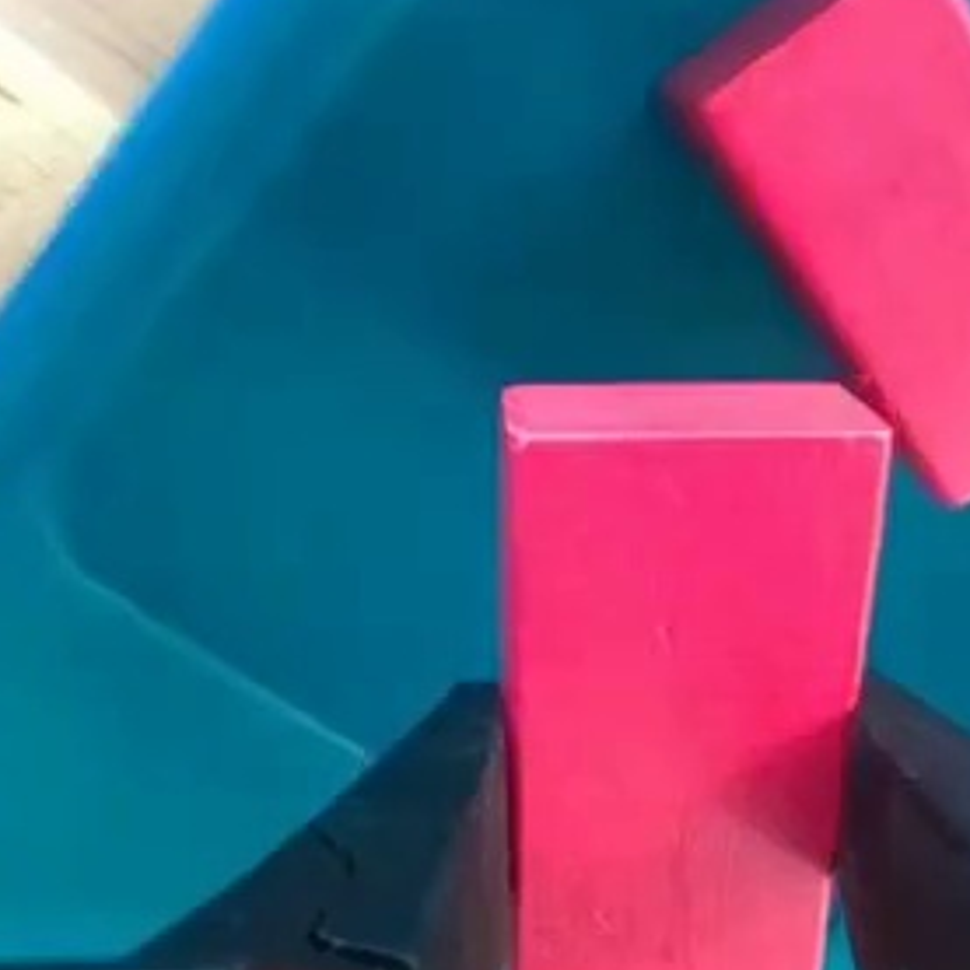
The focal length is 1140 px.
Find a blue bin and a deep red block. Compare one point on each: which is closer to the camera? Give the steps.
Blue bin: at (148, 600), depth ≈ 17.6 cm
Deep red block: at (691, 492), depth ≈ 8.4 cm
Compare the depths: 8.4 < 17.6
Answer: deep red block
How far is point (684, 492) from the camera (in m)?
0.084
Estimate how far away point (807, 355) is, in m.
0.168
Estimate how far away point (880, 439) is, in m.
0.084
